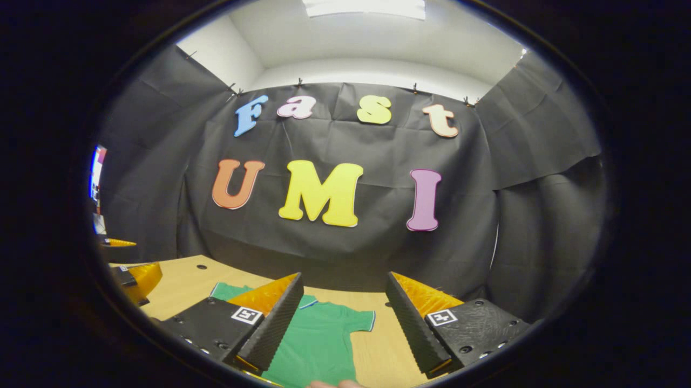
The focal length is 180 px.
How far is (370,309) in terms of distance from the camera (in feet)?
1.729

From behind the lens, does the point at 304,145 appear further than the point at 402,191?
Yes

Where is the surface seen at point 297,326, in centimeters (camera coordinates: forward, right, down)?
(35.6, -14.3, 42.1)

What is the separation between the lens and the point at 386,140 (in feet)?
2.695

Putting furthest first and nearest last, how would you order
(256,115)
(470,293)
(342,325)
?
(256,115), (470,293), (342,325)

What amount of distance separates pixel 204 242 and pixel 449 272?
126.8cm

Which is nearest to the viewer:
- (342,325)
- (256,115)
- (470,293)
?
(342,325)

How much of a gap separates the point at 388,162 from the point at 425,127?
0.365 m

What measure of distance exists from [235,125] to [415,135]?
43.12 inches

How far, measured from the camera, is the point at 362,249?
68.5 centimetres

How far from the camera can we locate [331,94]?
90.7 cm

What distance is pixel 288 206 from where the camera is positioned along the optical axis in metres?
0.728

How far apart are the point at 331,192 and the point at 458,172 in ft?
2.117

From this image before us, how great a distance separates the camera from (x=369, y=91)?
3.007 ft

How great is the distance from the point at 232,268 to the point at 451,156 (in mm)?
1281

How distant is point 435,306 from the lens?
0.245 feet

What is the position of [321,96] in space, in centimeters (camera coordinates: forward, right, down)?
(90.3, -15.6, -72.9)

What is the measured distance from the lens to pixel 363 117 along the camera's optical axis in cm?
86.5

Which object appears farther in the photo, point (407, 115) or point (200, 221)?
point (407, 115)

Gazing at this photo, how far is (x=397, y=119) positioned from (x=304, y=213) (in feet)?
2.488

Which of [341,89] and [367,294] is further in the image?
[341,89]

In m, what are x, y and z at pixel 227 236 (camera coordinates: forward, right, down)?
(0.675, -0.574, 0.208)

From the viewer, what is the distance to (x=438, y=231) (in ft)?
2.277
